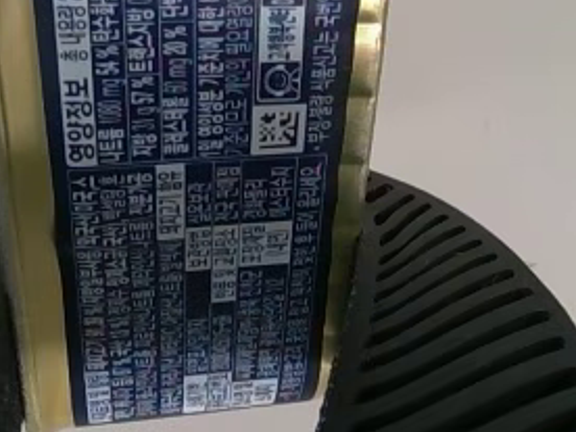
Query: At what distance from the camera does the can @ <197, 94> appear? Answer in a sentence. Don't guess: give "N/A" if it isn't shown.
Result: That's 8.9 cm.
